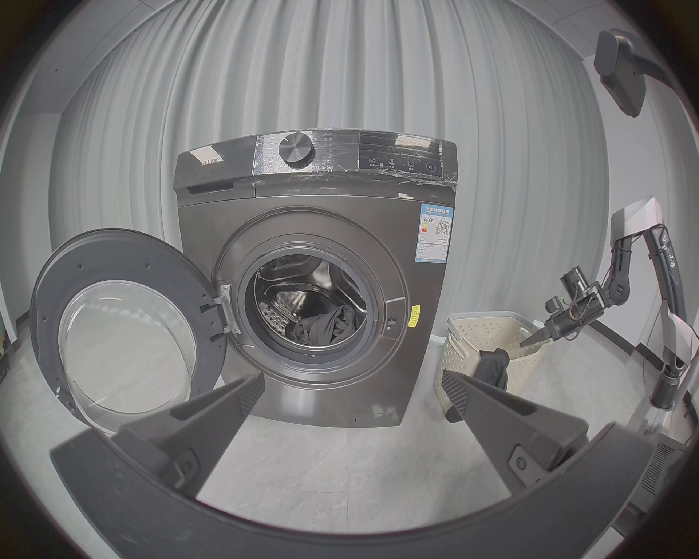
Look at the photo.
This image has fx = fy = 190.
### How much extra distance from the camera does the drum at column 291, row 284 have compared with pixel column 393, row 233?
36.8 centimeters

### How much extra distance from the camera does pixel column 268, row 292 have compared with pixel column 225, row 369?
25.2 centimeters

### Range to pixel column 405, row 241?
34.5 centimeters

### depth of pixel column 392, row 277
37.8 centimeters

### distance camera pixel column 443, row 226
33.3 centimeters

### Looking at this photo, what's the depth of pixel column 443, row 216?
32.6 centimeters

